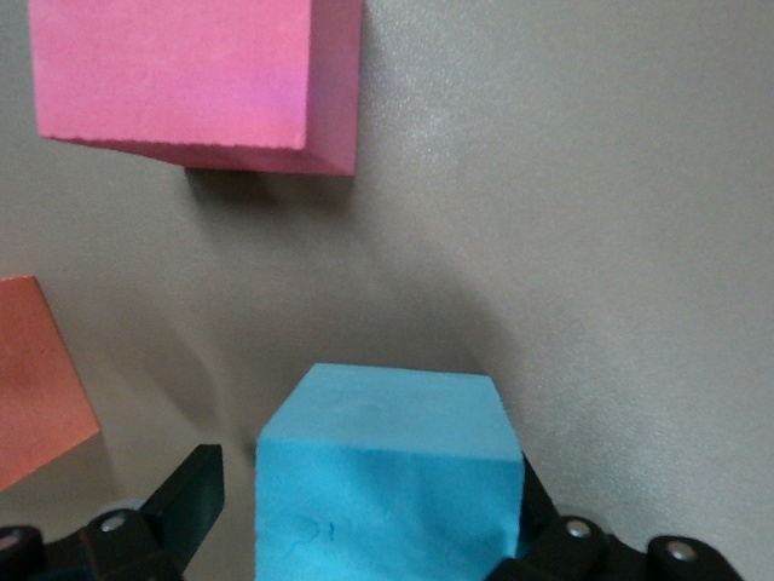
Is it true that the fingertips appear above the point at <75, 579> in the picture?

Yes.

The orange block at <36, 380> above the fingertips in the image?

Yes.

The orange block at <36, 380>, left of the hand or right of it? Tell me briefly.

From what I can see, left.

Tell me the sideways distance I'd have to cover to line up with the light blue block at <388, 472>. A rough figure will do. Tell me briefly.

Looks like 1 centimeter to the right.

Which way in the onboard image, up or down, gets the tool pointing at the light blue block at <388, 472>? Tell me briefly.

Go up.

